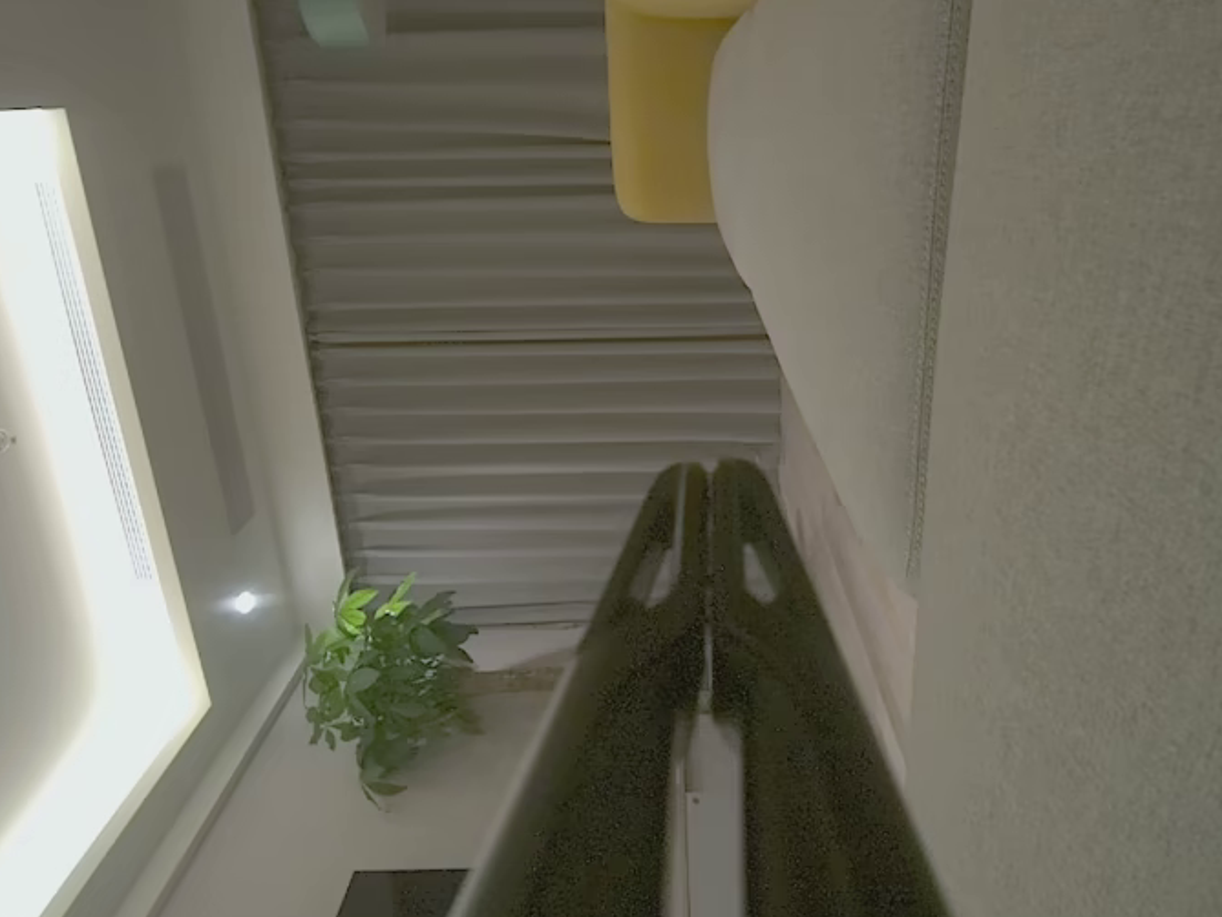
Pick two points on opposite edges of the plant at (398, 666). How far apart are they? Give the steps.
Real span ≈ 68.0 cm
Endpoints: (313, 732), (455, 623)
Span in pixels = √((455 - 313)² + (732 - 623)²) = 179 px
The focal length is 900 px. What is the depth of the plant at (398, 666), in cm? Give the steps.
Depth = focal length · real span / span in pixels = 900 · 68.0 / 179 = 341.9 cm
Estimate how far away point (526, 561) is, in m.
4.24
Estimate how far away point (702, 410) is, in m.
4.00
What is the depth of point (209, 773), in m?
3.45
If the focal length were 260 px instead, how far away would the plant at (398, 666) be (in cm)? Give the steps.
Depth = focal length · real span / span in pixels = 260 · 68.0 / 179 = 98.8 cm
